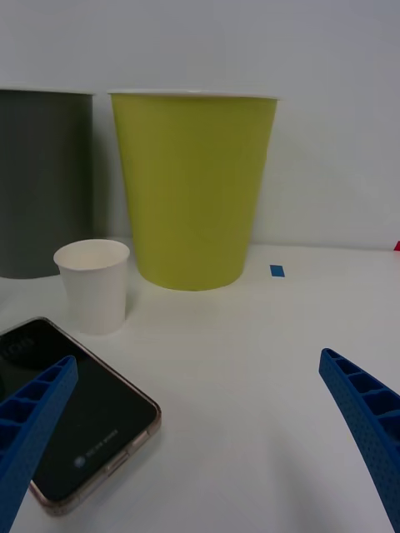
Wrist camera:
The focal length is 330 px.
Prompt: In a y-up frame laid over the photo, is the y component of the offset vector from the phone toward the white paper cup negative or positive?
Response: positive

Prompt: To make 'the phone is ___ the camera than the white paper cup' false, which would you put in the blank, farther from or closer to?
Response: farther from

Prompt: If the phone and the white paper cup were lined up directly in front of the lens without changing how far each is from it, which would stay fully visible, the white paper cup or the phone?
Response: the phone

